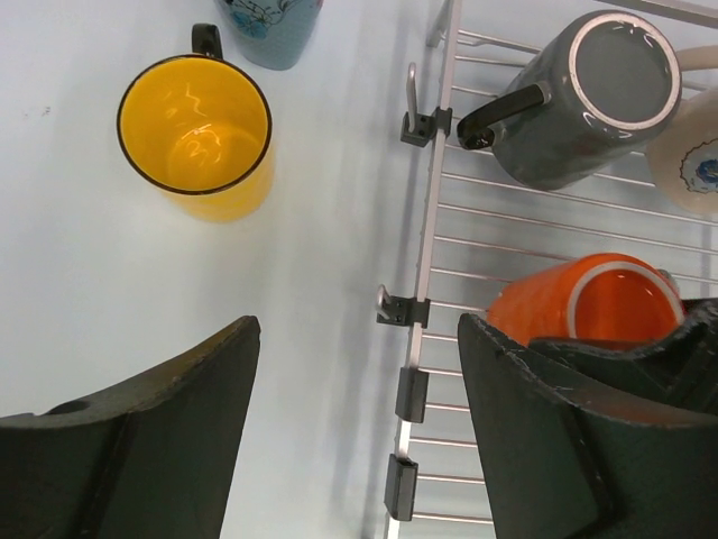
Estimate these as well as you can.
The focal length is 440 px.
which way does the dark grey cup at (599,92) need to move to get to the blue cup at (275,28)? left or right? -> left
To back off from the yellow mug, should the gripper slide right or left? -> right
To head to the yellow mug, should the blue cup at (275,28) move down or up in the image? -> down
